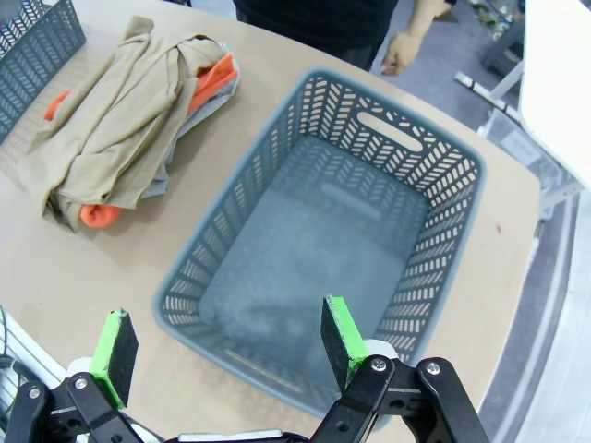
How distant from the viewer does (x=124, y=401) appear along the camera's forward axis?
0.096 meters

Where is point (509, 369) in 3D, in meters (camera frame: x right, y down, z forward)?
(0.949, 0.617, 1.184)

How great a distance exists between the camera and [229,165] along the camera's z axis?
430mm

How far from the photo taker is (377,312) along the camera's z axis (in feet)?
1.283

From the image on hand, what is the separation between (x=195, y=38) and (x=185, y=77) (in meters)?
0.079

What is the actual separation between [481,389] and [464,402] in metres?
0.399

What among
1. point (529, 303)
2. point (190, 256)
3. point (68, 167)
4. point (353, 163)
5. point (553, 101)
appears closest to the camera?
point (190, 256)

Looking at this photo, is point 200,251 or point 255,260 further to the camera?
point 255,260

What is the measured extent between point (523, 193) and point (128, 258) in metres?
0.593

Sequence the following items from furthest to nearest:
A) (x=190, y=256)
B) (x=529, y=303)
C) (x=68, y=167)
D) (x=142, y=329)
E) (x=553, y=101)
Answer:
(x=529, y=303), (x=553, y=101), (x=142, y=329), (x=68, y=167), (x=190, y=256)

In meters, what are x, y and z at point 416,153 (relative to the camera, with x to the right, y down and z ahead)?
(0.144, -0.091, 0.375)

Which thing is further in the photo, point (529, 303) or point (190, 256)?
point (529, 303)

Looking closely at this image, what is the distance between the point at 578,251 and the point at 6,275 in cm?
216.2

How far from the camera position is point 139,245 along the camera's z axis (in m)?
0.393

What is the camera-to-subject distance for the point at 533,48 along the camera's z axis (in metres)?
0.607

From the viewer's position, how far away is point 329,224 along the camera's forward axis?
41.5 centimetres

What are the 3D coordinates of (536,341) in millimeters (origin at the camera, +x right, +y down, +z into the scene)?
(1135, 524, 1225)

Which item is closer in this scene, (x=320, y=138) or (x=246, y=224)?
(x=246, y=224)

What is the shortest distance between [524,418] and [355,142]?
157.4cm

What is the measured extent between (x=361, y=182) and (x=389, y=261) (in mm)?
110

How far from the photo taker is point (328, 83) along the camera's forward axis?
346mm

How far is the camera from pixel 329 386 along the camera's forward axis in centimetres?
36.3

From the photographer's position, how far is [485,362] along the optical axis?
38.5cm
